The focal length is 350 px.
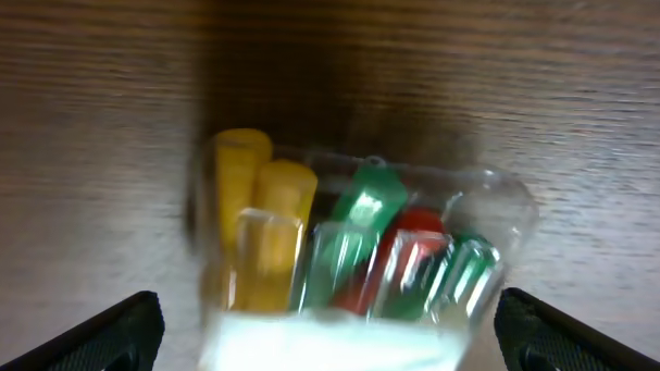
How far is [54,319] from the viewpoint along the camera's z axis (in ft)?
0.40

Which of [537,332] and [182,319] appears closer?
[537,332]

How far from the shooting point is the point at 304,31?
0.07 metres

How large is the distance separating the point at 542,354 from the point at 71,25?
0.405 ft

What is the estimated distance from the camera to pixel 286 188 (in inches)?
2.76

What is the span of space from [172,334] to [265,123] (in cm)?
9.0

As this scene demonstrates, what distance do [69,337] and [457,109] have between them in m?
0.09

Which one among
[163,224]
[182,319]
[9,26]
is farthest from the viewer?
[182,319]

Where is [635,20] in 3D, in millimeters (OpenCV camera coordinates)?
(64, -34, 72)

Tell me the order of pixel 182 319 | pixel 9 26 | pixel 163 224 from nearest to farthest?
pixel 9 26 < pixel 163 224 < pixel 182 319

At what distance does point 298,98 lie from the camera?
0.267ft

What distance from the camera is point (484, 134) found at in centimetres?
8.6

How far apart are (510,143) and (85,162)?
10.8 cm

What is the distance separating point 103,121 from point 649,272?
16.2 cm

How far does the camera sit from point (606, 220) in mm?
99

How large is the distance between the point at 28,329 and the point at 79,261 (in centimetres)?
4.4

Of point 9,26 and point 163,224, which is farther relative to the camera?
point 163,224

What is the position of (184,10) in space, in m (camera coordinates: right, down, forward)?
(-0.030, -0.036, 0.072)

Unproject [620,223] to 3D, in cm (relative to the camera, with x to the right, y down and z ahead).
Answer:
(8.3, 1.1, 9.9)

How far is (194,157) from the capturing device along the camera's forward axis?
0.293 feet

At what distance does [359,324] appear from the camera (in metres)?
0.08

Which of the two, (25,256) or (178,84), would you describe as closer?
(178,84)

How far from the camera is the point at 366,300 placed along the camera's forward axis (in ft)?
0.27
